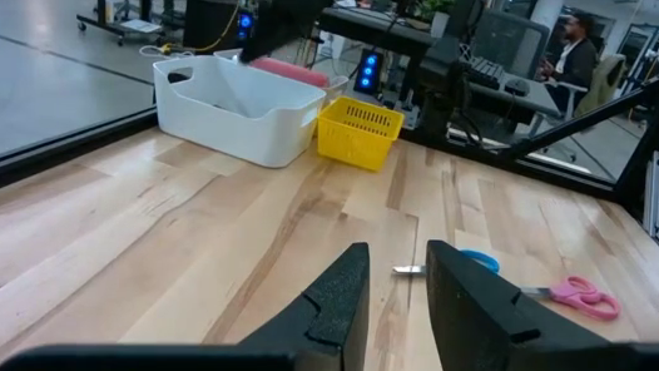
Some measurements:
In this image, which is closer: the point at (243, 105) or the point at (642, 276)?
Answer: The point at (642, 276)
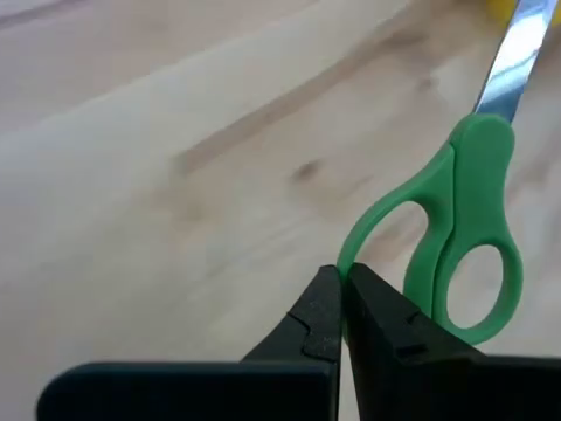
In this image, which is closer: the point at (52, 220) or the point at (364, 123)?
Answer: The point at (52, 220)
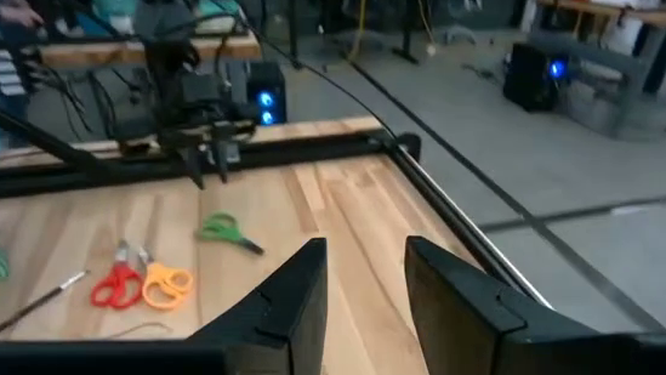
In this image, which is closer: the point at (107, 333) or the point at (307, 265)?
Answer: The point at (307, 265)
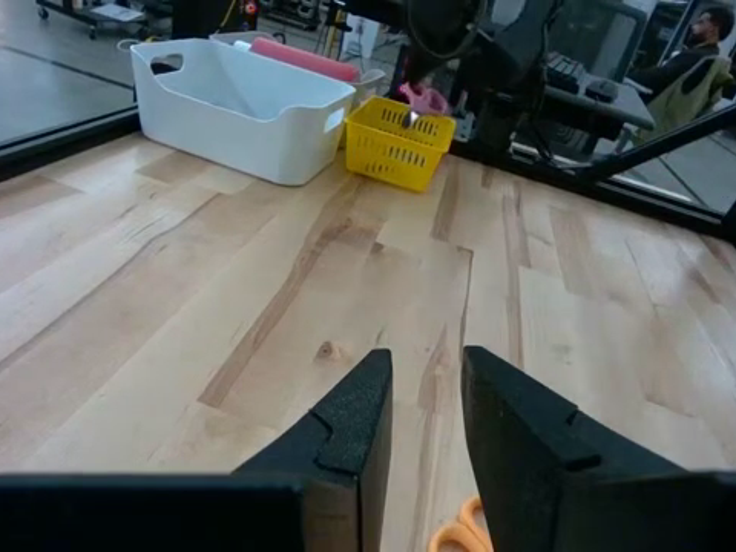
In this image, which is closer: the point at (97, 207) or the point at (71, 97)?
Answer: The point at (97, 207)
